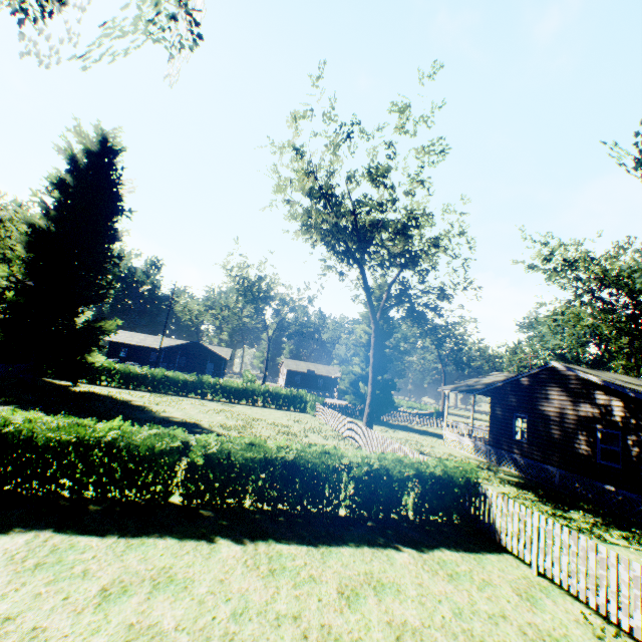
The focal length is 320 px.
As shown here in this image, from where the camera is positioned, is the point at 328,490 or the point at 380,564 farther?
the point at 328,490

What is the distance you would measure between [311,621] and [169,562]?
9.46 feet

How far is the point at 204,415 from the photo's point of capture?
73.0 feet

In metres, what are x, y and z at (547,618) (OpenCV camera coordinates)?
(4.37, 5.74, 6.20)

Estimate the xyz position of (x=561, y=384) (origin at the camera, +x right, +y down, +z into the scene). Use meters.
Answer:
(13.32, 3.53, 17.80)

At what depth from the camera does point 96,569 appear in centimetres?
558

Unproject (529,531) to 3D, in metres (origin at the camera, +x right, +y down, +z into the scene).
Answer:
(5.27, 5.32, 8.12)

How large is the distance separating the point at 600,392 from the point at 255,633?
1844 centimetres

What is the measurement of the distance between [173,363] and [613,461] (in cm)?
6033

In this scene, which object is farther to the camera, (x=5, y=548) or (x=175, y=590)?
(x=5, y=548)

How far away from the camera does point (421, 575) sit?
22.9ft

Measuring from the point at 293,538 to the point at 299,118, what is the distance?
2293 cm

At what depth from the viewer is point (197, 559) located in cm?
630

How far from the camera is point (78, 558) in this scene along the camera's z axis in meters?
5.79

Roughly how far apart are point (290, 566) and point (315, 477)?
244 centimetres

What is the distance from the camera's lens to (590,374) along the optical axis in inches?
633

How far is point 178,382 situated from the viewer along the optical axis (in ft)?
103

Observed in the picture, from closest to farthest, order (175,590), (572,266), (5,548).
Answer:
(175,590)
(5,548)
(572,266)

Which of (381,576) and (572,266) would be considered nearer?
(381,576)

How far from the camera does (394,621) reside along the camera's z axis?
5473 mm

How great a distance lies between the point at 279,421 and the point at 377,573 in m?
18.8

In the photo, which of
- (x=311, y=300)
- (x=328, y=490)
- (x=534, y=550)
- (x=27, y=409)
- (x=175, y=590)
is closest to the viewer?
(x=175, y=590)

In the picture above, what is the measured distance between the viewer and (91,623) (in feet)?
14.8
